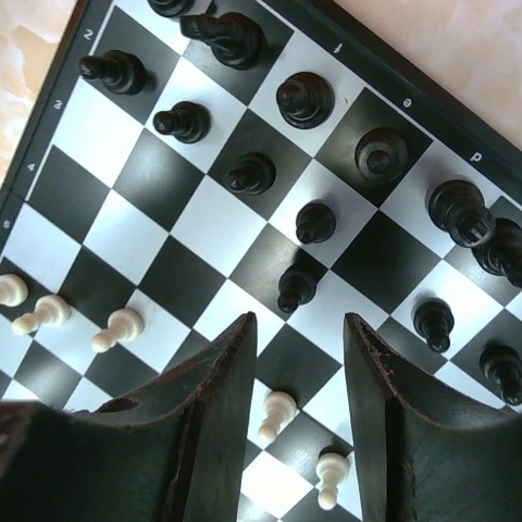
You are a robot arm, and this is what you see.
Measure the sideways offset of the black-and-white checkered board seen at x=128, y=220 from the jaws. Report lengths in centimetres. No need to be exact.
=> 8 centimetres left
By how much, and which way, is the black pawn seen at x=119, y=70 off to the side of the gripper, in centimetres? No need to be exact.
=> 7 centimetres left
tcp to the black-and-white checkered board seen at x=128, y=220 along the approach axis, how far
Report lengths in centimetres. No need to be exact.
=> approximately 5 centimetres
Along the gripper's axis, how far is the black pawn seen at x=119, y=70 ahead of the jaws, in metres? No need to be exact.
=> approximately 0.08 metres
